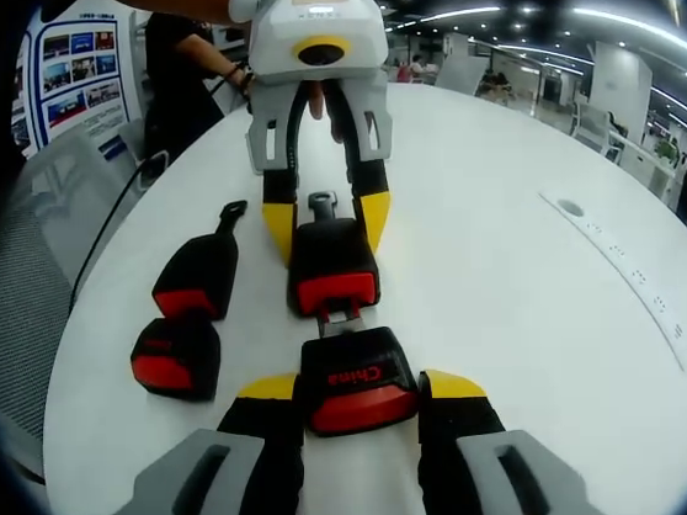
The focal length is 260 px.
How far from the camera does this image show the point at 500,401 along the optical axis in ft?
0.324

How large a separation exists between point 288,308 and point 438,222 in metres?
0.141

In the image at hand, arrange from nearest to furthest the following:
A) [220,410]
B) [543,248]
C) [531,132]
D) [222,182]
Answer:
[220,410]
[543,248]
[222,182]
[531,132]

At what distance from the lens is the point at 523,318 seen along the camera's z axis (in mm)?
133

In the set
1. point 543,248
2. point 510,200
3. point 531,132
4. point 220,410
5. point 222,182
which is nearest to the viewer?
point 220,410

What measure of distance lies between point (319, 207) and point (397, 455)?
0.189 metres

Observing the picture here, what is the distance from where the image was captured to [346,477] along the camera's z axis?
0.082m

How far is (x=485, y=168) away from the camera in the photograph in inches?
11.33

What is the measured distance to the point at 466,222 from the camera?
20.8 cm

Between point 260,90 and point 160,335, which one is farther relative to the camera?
point 260,90

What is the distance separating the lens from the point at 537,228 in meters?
0.196

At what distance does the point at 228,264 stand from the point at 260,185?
0.154 m

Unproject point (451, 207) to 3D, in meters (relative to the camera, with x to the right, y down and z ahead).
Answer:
(0.100, -0.047, 0.225)

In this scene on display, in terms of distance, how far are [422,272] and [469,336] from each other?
56mm

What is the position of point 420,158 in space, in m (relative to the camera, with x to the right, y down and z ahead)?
(0.099, -0.129, 0.310)

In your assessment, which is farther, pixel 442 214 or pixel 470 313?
pixel 442 214

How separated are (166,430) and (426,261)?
7.83 inches

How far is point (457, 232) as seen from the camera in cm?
19.9

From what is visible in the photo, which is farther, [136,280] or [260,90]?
[136,280]

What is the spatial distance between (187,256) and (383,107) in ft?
0.541

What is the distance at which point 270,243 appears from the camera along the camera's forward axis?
205 mm

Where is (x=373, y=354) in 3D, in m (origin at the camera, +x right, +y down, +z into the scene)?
(0.013, 0.043, 0.108)

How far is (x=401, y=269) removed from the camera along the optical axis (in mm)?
175
